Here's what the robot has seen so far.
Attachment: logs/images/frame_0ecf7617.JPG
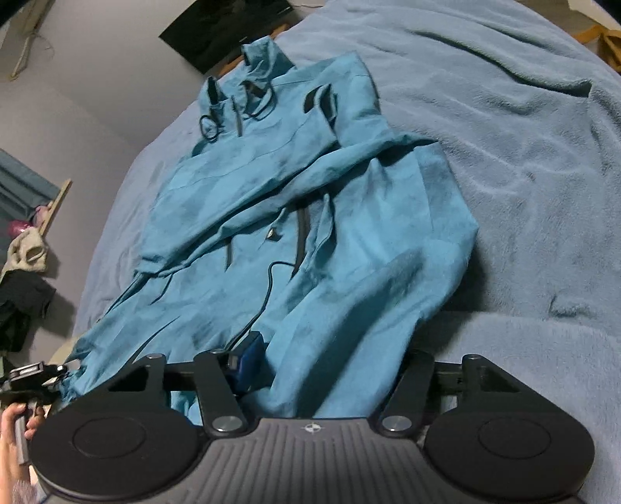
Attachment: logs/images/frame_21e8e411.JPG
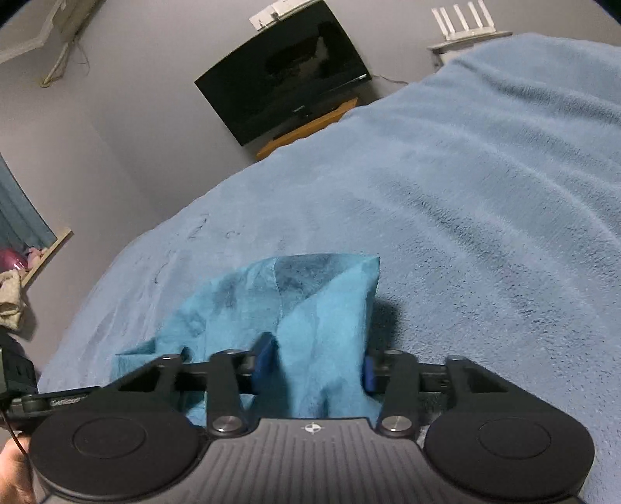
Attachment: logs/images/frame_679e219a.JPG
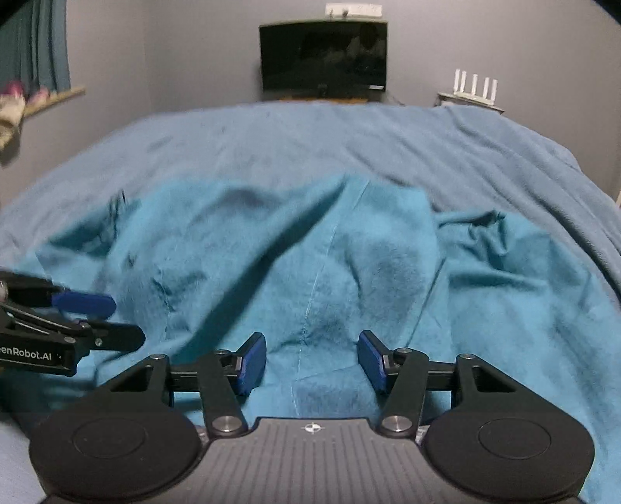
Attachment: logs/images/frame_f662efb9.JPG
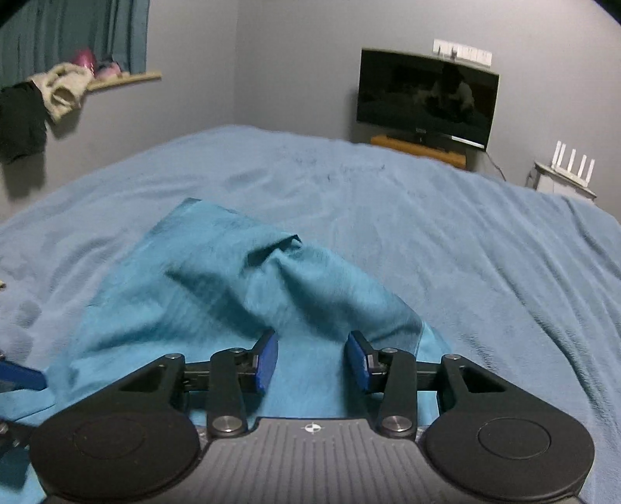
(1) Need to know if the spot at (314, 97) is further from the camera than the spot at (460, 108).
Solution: Yes.
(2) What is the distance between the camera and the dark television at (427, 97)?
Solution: Looks like 143.5 cm.
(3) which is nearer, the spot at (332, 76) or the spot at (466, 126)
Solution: The spot at (466, 126) is closer to the camera.
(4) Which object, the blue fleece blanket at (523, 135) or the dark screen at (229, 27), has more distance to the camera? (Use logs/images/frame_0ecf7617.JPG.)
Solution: the dark screen
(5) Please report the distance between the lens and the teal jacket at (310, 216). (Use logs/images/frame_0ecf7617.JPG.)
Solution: That's 35.6 cm.
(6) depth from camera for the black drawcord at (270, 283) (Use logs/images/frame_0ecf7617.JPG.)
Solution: Roughly 34.8 cm.
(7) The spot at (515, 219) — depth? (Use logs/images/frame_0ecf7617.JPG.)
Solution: 22.8 cm, roughly.
